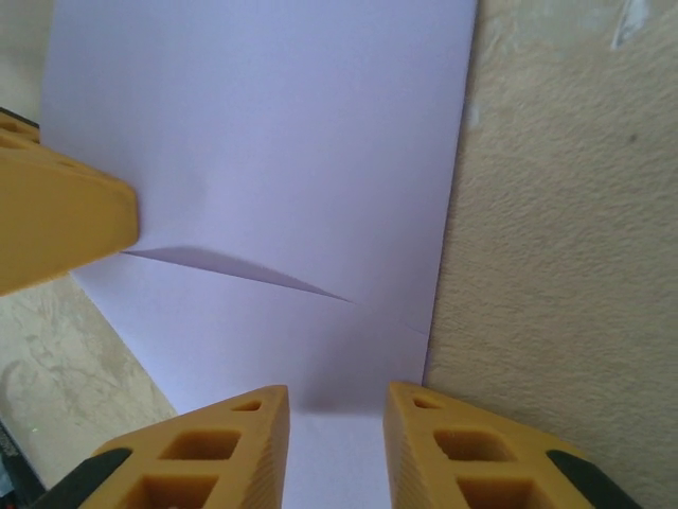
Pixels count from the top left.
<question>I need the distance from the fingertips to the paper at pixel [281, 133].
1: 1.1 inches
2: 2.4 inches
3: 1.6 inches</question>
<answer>2</answer>
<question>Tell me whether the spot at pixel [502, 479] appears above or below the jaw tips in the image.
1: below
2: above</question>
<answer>1</answer>
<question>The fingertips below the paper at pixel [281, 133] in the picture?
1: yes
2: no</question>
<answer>1</answer>
